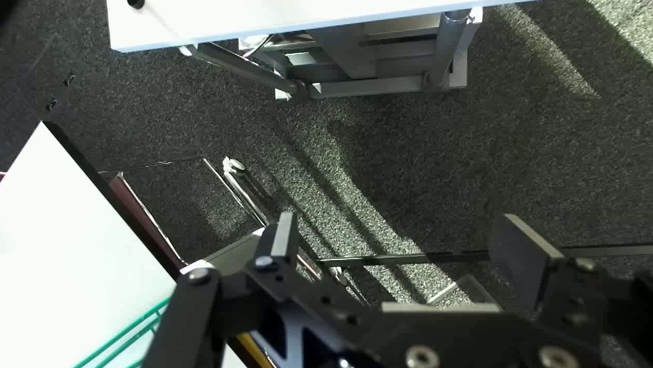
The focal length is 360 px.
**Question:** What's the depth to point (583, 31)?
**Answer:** 1.034 m.

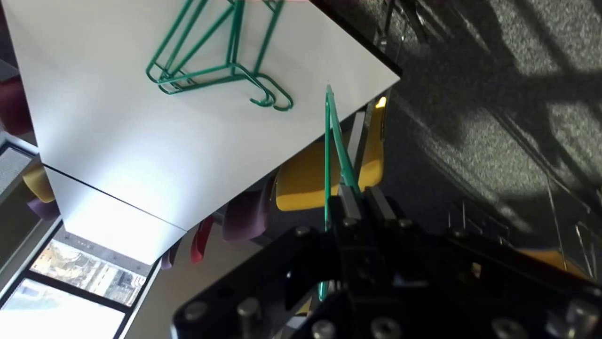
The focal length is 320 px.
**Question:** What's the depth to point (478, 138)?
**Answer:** 1.629 m.

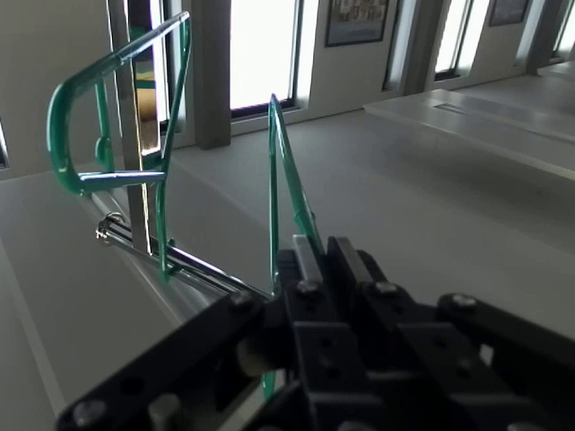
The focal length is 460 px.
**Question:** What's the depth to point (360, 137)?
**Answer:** 4.629 m.

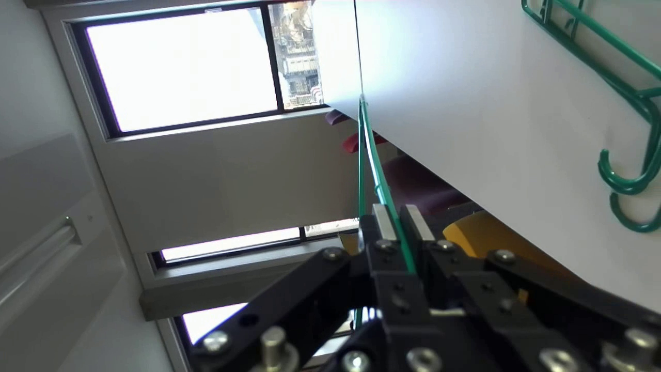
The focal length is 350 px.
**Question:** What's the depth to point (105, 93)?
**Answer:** 3.251 m.

